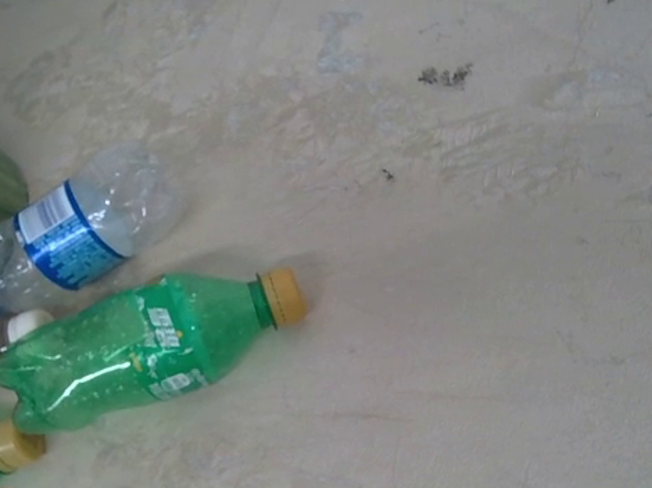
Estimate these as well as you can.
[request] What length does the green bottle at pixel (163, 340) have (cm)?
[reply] 15.1cm
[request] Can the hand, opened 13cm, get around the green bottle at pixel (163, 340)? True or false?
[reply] true
